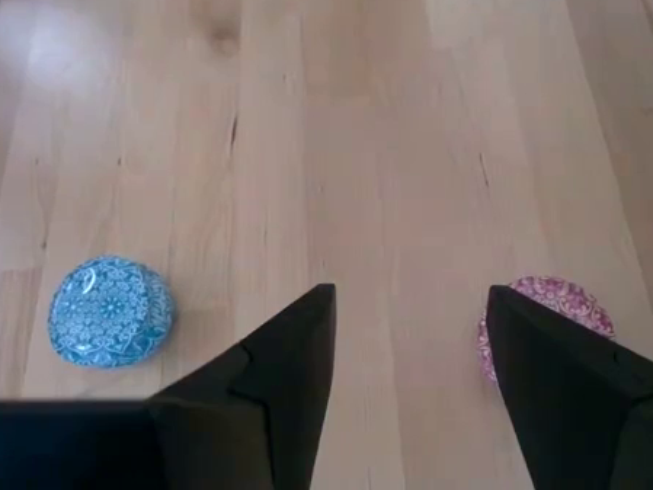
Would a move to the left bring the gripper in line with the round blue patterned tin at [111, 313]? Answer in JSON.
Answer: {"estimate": true}
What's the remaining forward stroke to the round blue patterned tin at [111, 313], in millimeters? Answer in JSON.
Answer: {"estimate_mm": 126}
